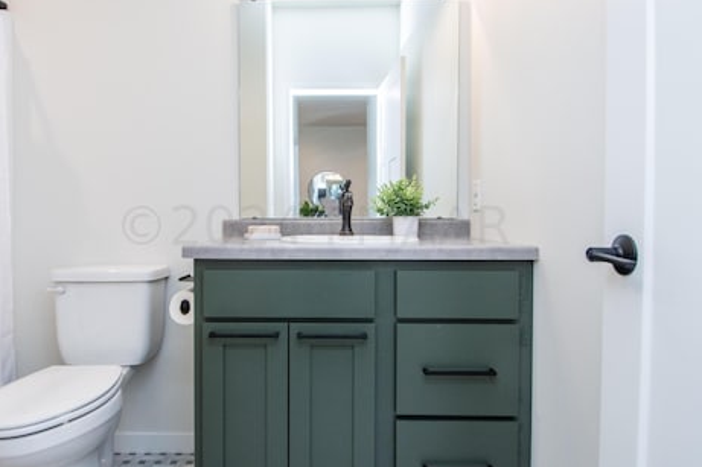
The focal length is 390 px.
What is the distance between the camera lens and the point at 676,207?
0.60 metres

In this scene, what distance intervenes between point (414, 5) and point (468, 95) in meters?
0.45

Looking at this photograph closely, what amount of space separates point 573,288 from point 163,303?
1483 millimetres

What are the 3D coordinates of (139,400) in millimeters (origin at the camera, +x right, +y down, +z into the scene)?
(-949, 744, 1672)

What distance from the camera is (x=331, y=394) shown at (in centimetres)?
120

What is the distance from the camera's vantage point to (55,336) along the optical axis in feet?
5.37

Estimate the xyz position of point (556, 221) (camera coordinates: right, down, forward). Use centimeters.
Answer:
(55, -3, 112)

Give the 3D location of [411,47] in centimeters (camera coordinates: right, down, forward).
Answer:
(26, -82, 173)

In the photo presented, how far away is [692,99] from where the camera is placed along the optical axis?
570 mm

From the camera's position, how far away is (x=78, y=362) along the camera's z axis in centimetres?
142

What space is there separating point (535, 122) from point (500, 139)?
26cm

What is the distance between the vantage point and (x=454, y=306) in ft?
4.00

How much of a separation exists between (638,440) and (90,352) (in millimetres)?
1640

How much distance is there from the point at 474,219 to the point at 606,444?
3.54 feet

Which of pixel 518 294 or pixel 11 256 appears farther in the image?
pixel 11 256

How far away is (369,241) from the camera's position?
153 centimetres

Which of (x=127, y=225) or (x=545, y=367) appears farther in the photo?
(x=127, y=225)

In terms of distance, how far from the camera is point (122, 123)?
162 cm

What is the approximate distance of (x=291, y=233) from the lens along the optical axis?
1.70 meters

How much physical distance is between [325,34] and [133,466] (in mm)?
2024

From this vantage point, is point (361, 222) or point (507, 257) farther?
point (361, 222)
